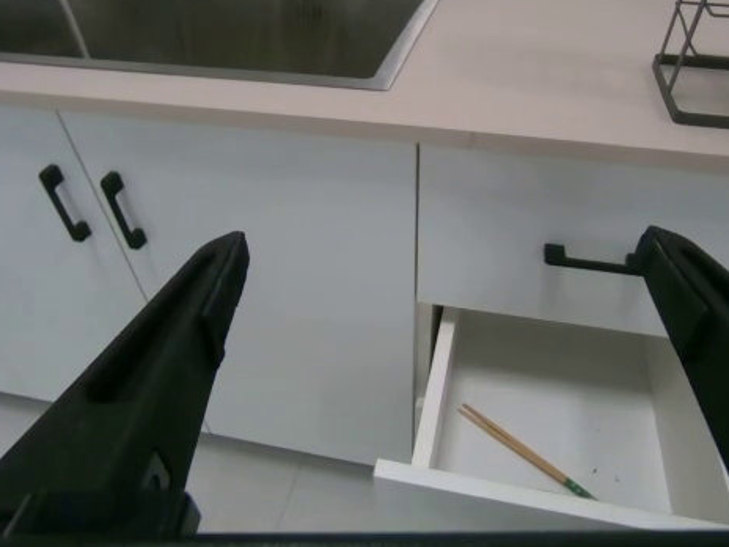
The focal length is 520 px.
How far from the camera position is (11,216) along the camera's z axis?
0.70 m

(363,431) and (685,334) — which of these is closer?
(685,334)

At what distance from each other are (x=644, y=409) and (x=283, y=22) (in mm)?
822

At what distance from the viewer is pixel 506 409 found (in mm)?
687

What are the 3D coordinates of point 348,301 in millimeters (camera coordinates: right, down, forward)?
(-19, 35, 639)

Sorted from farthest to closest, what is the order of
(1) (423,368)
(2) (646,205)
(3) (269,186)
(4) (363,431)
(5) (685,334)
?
(4) (363,431) → (1) (423,368) → (3) (269,186) → (2) (646,205) → (5) (685,334)

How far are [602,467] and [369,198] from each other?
0.45m

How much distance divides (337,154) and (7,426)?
104.9 cm

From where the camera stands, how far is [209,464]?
1022 millimetres

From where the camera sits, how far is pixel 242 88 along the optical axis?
0.53 meters

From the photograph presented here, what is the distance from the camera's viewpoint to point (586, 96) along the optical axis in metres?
0.49

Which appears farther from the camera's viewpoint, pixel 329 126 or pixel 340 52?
pixel 340 52

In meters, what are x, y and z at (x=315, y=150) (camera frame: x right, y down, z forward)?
(-0.047, -0.120, 0.510)

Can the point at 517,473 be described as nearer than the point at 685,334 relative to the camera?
No

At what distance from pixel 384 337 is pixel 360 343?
37mm

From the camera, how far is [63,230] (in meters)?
0.69

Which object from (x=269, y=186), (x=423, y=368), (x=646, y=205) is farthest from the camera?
(x=423, y=368)

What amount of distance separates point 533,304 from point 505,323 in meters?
0.23

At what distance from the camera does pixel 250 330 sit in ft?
2.38

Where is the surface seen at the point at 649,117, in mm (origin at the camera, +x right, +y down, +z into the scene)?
(262, -143, 448)

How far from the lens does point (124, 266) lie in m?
0.71

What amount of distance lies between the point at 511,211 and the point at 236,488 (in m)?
0.78

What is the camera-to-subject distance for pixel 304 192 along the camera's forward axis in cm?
54.7
